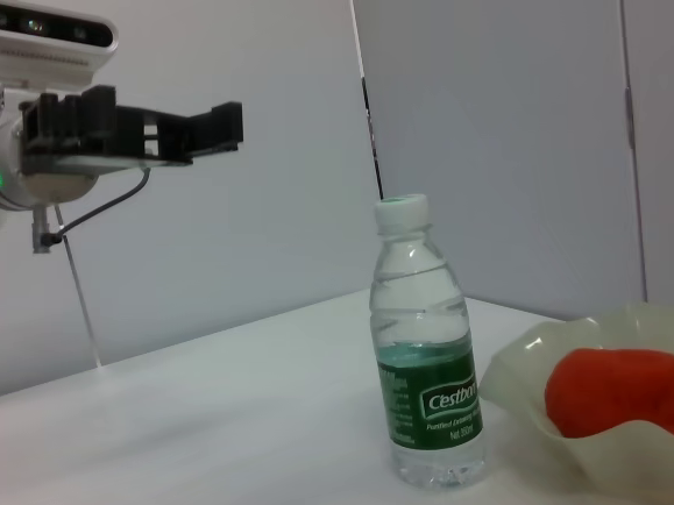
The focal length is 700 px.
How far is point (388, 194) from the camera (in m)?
0.936
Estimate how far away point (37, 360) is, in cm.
82.9
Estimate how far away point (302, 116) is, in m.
0.894
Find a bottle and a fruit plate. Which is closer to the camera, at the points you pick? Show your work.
Bottle: pixel (419, 325), depth ≈ 40.8 cm
Fruit plate: pixel (629, 460), depth ≈ 36.1 cm
Depths: 36.1 < 40.8
Answer: fruit plate
